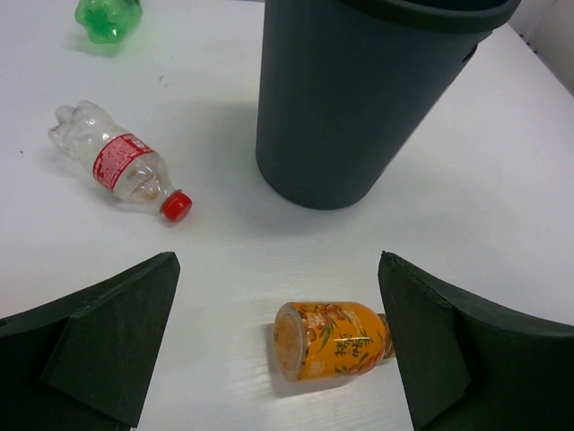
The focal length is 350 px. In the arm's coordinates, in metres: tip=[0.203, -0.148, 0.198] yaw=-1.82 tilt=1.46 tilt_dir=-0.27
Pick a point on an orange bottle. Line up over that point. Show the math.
Orange bottle: pixel (324, 340)
Going straight down, the gripper lands at: (238, 358)
Gap right in the image ≈ 0.060 m
Gap up in the image ≈ 0.002 m
Image right, in the arm's axes = (cos(yaw), sin(yaw)) = (cos(-1.82), sin(-1.82)) = (-0.247, -0.969)
Image up, in the arm's axes = (-sin(yaw), cos(yaw)) = (0.969, -0.247)
Move = gap right · image right + gap up · image up = 0.060 · (-0.247, -0.969) + 0.002 · (0.969, -0.247) = (-0.013, -0.059) m
Goal = tip + move = (0.203, -0.148) + (-0.013, -0.059) = (0.190, -0.207) m
Length of the move = √((-0.013)² + (-0.059)²) = 0.060 m
Lined up already (within 0.02 m)? 0.060 ≥ 0.02, so no
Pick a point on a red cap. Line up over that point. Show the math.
Red cap: pixel (178, 204)
Going straight down, the gripper lands at: (238, 358)
Gap right in the image ≈ -0.073 m
Gap up in the image ≈ 0.138 m
Image right, in the arm's axes = (cos(yaw), sin(yaw)) = (cos(-1.82), sin(-1.82)) = (-0.247, -0.969)
Image up, in the arm's axes = (-sin(yaw), cos(yaw)) = (0.969, -0.247)
Move = gap right · image right + gap up · image up = -0.073 · (-0.247, -0.969) + 0.138 · (0.969, -0.247) = (0.152, 0.037) m
Goal = tip + move = (0.203, -0.148) + (0.152, 0.037) = (0.355, -0.111) m
Length of the move = √(0.152² + 0.037²) = 0.156 m
Lined up already (within 0.02 m)? 0.156 ≥ 0.02, so no
